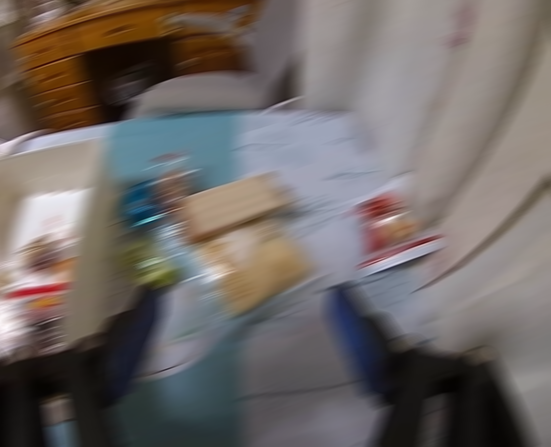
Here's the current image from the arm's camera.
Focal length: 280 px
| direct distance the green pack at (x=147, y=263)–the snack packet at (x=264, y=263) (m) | 0.13 |
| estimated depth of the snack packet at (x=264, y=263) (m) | 0.29 |
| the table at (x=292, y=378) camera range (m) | 0.25 |
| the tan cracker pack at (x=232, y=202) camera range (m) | 0.31 |
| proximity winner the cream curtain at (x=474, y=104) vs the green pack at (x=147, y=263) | cream curtain |
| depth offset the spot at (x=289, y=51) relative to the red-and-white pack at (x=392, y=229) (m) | 0.19 |
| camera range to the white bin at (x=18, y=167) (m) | 0.27 |
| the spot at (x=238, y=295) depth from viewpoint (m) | 0.26 |
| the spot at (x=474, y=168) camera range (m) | 0.21 |
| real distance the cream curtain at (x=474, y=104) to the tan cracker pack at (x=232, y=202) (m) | 0.27 |
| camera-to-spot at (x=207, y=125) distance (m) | 0.43 |
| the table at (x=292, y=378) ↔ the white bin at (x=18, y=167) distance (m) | 0.46 |
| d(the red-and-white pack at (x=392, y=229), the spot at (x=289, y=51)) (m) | 0.41 |
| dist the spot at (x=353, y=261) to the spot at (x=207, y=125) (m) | 0.31 |
